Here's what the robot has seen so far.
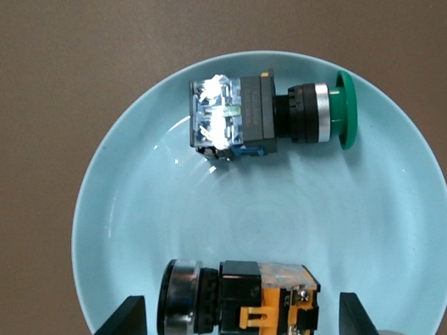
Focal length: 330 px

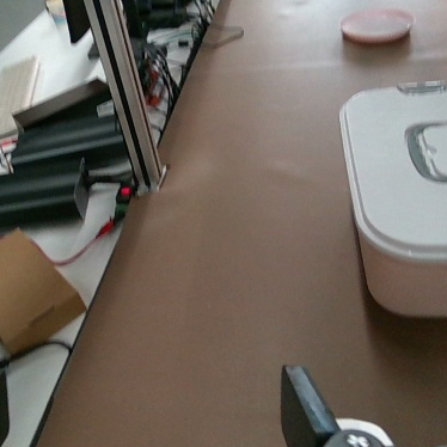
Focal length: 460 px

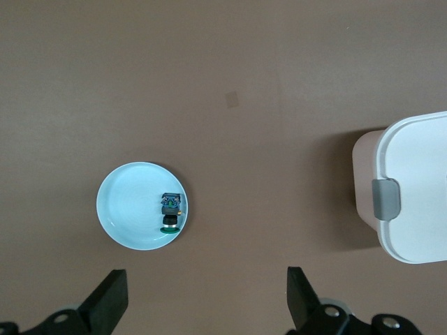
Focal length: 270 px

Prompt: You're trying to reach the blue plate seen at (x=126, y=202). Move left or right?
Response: left

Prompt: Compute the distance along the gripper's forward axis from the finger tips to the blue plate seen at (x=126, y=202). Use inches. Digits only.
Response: 15.5

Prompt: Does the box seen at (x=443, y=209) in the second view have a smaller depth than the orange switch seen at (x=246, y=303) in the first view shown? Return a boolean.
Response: False

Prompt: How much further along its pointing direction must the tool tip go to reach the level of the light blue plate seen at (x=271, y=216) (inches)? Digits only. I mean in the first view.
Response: 0.5

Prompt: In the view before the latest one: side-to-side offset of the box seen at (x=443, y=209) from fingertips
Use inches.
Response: right 11.6

